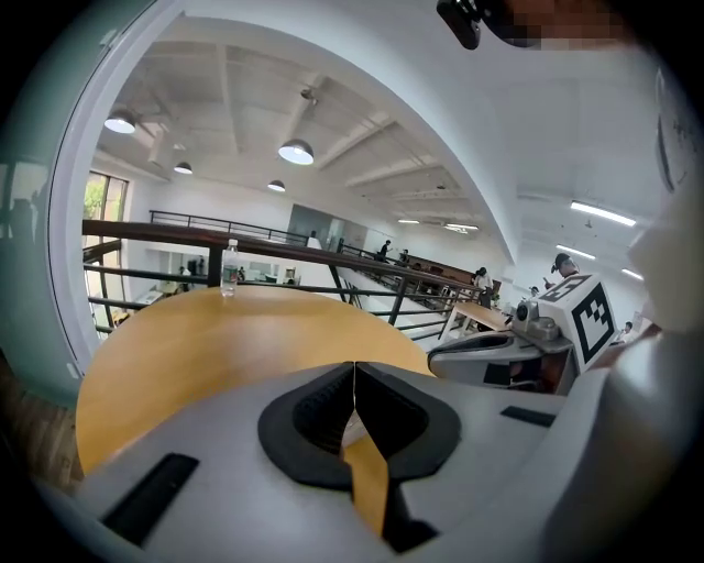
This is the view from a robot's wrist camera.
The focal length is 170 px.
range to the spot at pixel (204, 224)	404.4 centimetres
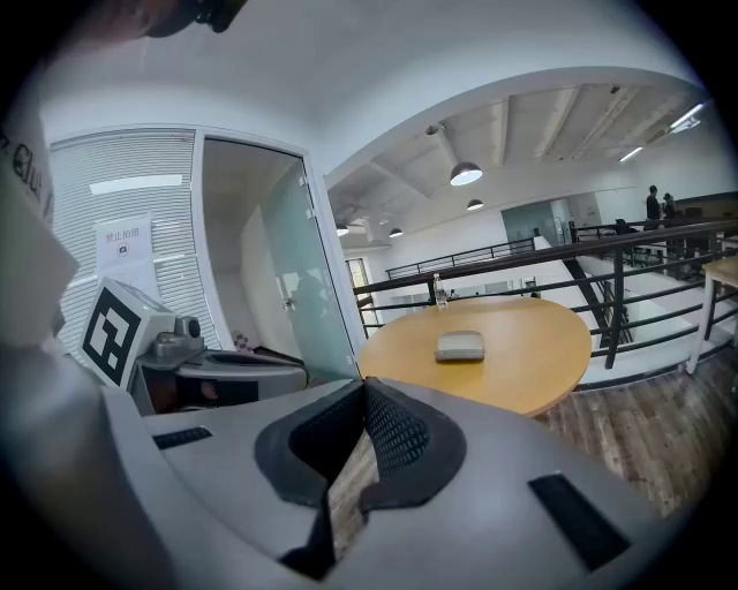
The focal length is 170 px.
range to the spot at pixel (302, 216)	146.9 centimetres
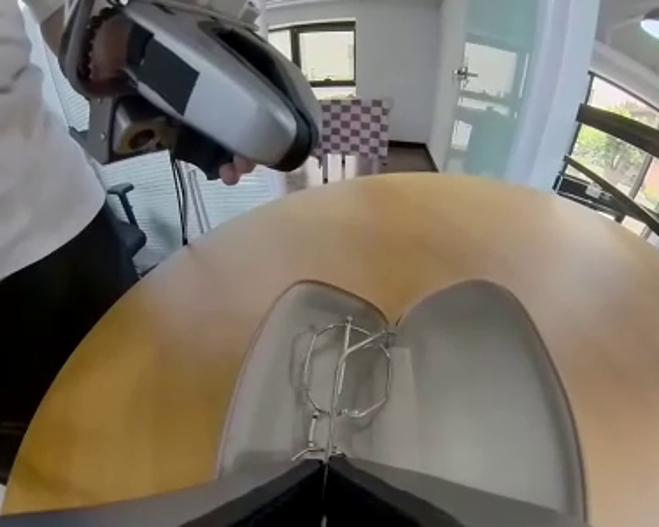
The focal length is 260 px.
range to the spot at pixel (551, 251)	26.8 centimetres
